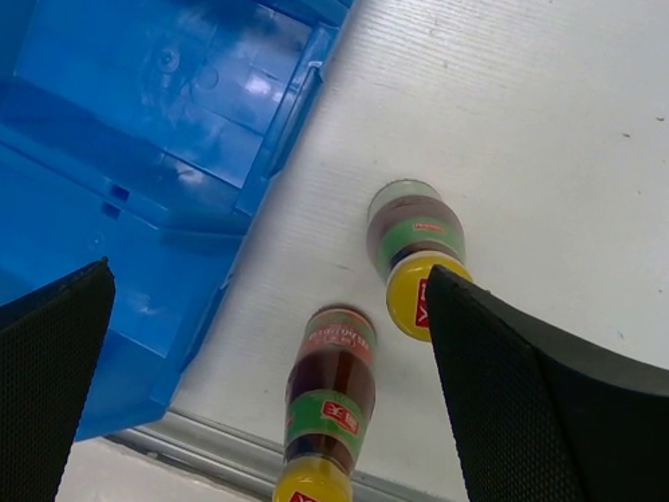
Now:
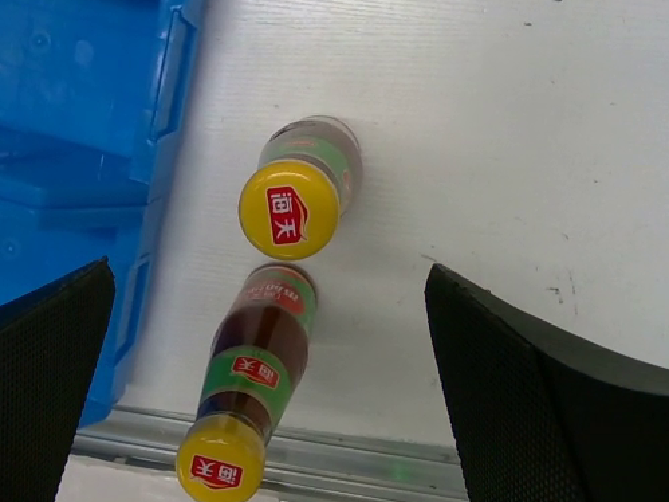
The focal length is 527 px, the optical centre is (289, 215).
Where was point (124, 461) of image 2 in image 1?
[155, 456]
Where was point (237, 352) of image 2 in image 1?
[324, 395]
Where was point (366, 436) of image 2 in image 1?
[392, 481]
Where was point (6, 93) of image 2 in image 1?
[125, 99]
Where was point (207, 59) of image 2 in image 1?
[320, 107]
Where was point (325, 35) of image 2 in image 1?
[435, 107]
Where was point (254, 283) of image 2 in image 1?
[327, 324]
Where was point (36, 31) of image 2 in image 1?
[167, 49]
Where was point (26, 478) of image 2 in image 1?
on the gripper
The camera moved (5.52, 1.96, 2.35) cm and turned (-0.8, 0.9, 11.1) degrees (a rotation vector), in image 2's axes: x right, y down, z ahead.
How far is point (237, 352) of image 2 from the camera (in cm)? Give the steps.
In image 1: (324, 395)
Lens distortion: small
Without the rotation = (324, 395) rotated by (0.8, -0.9, -11.1) degrees = (349, 377)
Parallax in x = 349 - 237 = 112 px
Pixels from centre = 349 - 289 = 60 px
Depth = (focal length × move right - pixels from centre × move ahead) / parallax = (527 × 5.52 - 60 × 2.35) / 112 = (2909.04 - 141) / 112 = 2768.04 / 112 = 24.7 cm
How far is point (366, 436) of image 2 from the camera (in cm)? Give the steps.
In image 1: (392, 481)
Lens distortion: small
Without the rotation = (392, 481) rotated by (0.8, -0.9, -11.1) degrees = (431, 447)
Parallax in x = 431 - 366 = 65 px
Pixels from centre = 431 - 289 = 142 px
Depth = (focal length × move right - pixels from centre × move ahead) / parallax = (527 × 5.52 - 142 × 2.35) / 65 = (2909.04 - 333.7) / 65 = 2575.34 / 65 = 39.6 cm
